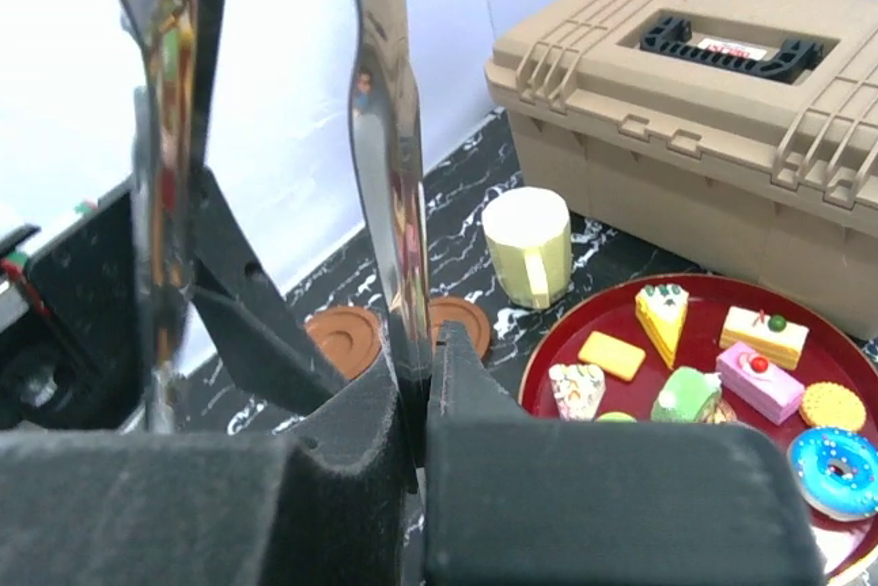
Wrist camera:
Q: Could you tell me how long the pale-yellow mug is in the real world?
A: 4.8 inches end to end.
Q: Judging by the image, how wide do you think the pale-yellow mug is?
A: 3.0 inches
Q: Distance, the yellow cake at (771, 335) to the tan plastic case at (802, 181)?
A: Estimated: 5.7 inches.
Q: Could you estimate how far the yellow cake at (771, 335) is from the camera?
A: Maybe 20.1 inches.
